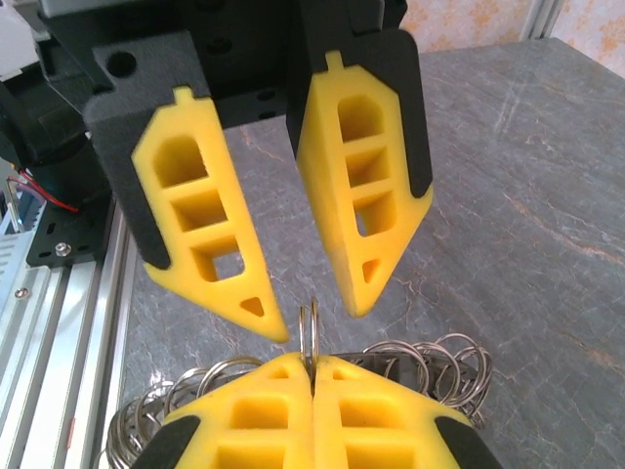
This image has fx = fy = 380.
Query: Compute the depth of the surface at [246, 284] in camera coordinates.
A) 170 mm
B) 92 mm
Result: B)
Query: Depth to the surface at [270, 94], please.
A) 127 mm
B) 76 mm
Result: A)
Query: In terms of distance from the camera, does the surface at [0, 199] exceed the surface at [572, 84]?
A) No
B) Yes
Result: A)
